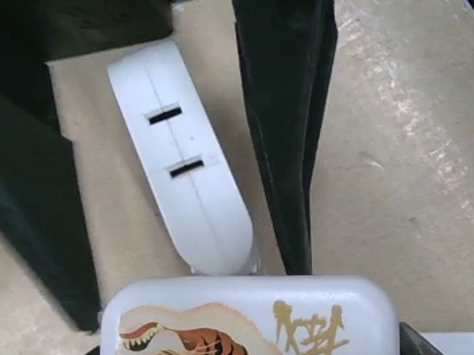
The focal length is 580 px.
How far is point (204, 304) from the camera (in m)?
0.104
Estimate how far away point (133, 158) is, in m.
0.216
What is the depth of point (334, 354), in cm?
10.3
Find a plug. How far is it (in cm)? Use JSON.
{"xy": [193, 188], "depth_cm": 12.1}
